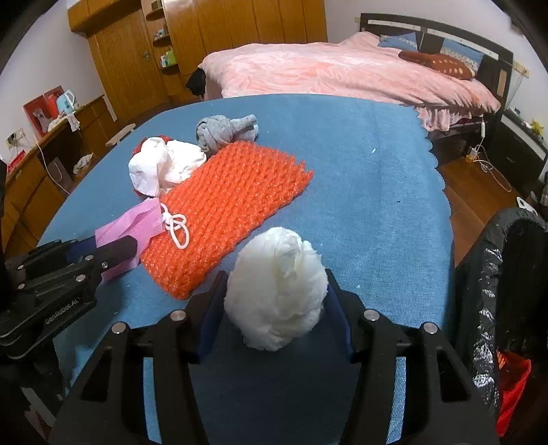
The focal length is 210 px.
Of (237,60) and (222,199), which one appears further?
(237,60)

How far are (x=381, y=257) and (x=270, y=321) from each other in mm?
83

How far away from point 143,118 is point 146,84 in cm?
66.0

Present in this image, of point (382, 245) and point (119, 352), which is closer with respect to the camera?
point (119, 352)

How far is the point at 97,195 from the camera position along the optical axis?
234 millimetres

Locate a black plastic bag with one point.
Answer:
[503,274]

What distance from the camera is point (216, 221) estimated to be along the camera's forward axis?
14.6 centimetres

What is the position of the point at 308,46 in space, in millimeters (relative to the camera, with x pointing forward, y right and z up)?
(1163, 254, 1370)

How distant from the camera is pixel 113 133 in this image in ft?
4.96

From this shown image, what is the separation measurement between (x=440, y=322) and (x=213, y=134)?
9.79 inches

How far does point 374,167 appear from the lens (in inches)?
7.19

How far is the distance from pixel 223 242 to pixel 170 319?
0.07 metres

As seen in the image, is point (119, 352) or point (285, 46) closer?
point (119, 352)

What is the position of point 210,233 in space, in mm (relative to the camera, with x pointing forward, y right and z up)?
(140, -44, -6)

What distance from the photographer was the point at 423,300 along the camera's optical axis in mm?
99

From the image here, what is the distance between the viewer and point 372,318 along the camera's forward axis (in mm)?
71

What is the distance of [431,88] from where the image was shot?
0.54 metres

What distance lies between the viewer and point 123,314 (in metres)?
0.12
